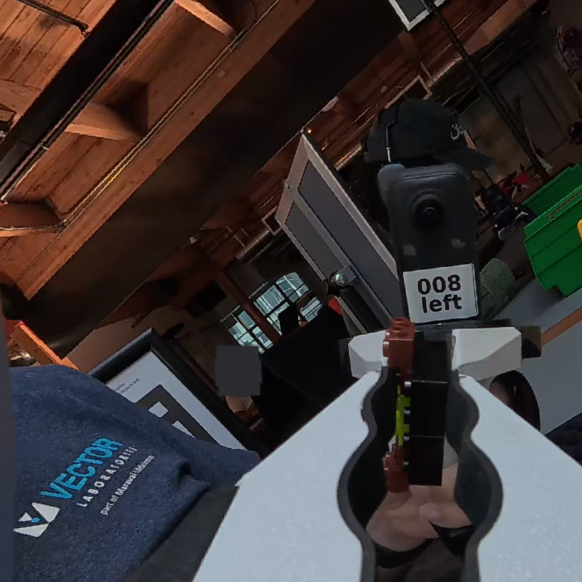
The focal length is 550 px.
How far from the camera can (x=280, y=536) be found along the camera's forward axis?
8.0 cm

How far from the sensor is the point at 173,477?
1.164ft

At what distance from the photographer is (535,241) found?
72.8 cm

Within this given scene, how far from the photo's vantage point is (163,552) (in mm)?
82

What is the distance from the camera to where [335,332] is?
159.6 centimetres

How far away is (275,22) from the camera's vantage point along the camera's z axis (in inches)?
211.39

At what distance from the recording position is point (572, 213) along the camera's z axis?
705 mm

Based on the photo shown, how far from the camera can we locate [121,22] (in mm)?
4142
